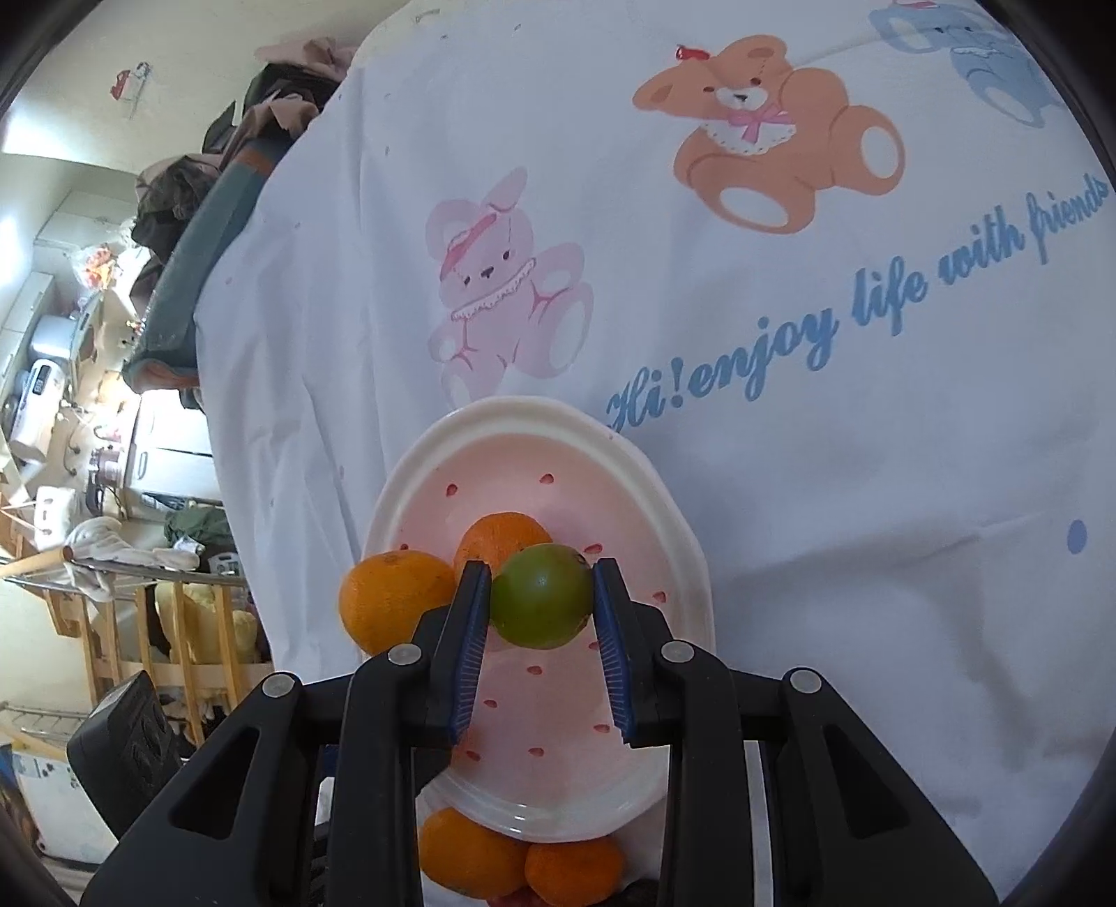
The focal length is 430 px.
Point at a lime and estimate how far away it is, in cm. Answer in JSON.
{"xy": [541, 601], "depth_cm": 11.5}
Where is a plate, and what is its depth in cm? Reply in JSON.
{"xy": [530, 408], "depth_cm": 17.1}
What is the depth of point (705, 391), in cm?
14.1
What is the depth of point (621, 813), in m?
0.113
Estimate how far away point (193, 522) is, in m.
1.674
